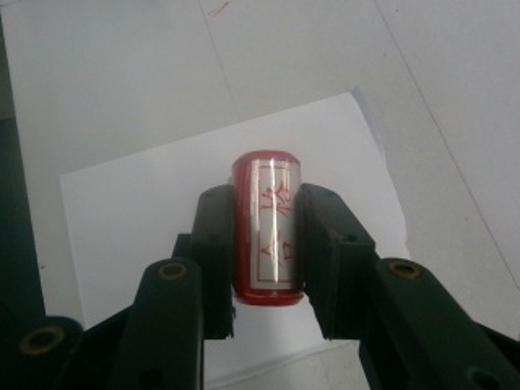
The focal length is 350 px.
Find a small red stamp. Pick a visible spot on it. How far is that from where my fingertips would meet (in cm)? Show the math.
Where the fingertips would meet: at (263, 215), depth ≈ 11.2 cm
Small red stamp: at (267, 236), depth ≈ 9.4 cm
Forward = object depth − fingertip depth = 9.4 − 11.2 = -1.8 cm
Right of the fingertips ≈ 0.0 cm
Down from the fingertips ≈ 0.5 cm
Straight-line distance = √(forward² + right² + down²) = √((-1.8)² + 0.0² + 0.5²) = 1.9 cm
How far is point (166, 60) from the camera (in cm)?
18.3
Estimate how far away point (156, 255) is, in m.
0.157
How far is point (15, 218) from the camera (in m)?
0.266
